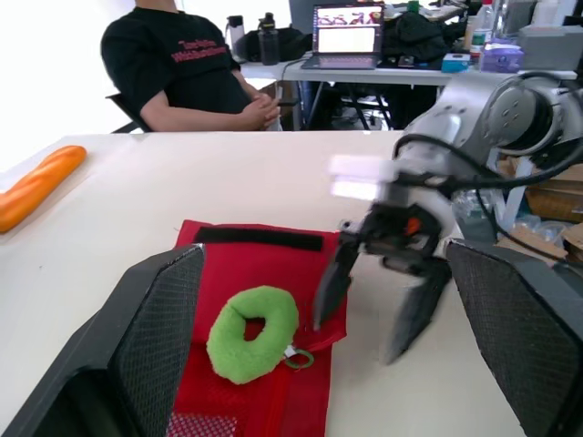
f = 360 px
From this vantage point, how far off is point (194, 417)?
25.0 centimetres
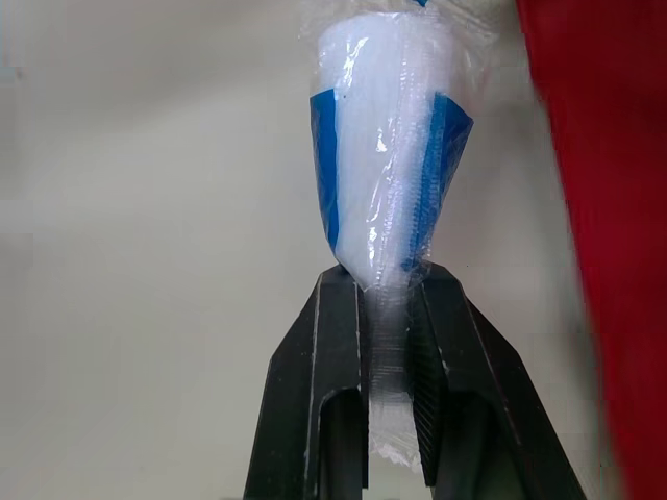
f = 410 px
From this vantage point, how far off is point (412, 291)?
7.8 centimetres
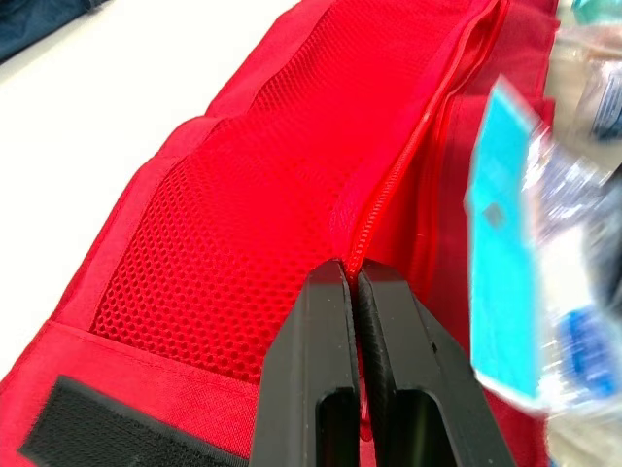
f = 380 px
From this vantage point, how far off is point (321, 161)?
16.3 centimetres
